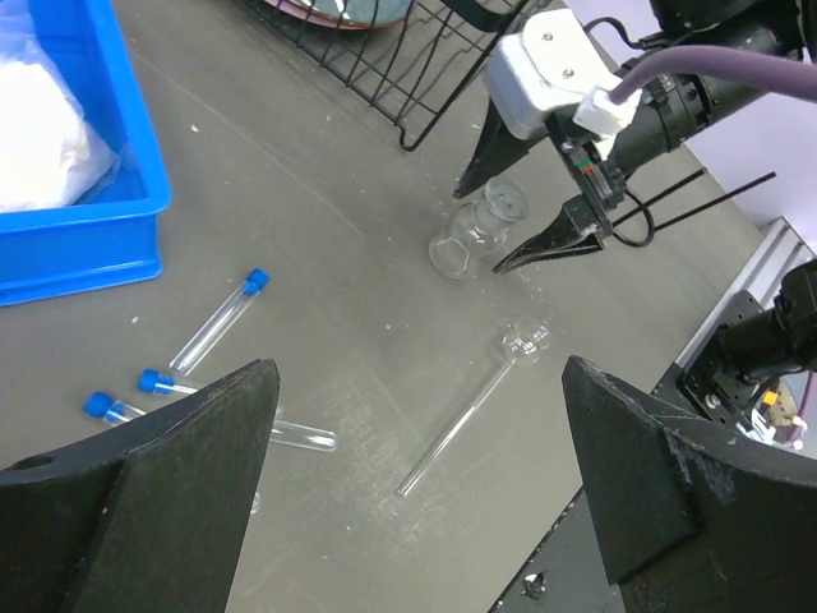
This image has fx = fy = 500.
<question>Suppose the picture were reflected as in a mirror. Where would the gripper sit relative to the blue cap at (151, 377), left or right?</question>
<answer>left</answer>
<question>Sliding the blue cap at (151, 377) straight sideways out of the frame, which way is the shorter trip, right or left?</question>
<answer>left</answer>
